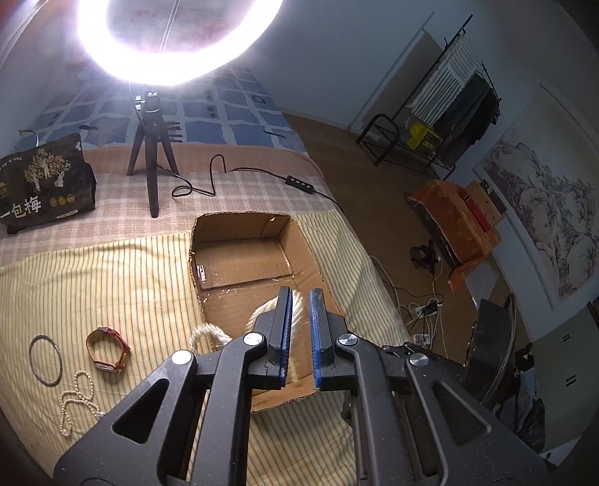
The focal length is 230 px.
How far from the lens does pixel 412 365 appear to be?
0.200ft

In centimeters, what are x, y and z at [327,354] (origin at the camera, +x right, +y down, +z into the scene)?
(1.0, 4.1, 7.2)

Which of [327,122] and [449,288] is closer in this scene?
[449,288]

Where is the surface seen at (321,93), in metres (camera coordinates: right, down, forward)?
(0.176, -1.169, 1.635)

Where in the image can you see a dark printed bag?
(45, 180)

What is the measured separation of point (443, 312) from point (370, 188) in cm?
92.3

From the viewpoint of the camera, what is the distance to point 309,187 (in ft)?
1.798

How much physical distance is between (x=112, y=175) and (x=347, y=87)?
74.76 inches

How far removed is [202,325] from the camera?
0.274 metres

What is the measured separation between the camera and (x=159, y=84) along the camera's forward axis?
21.5cm

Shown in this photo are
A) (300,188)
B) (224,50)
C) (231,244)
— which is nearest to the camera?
(224,50)

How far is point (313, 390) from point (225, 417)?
0.780ft

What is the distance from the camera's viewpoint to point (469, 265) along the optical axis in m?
1.256

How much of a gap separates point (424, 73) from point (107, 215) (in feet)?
8.489

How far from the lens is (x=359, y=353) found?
68 mm

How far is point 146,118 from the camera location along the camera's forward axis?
9.80 inches

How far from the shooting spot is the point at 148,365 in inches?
8.11

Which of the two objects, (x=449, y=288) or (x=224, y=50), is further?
(x=449, y=288)
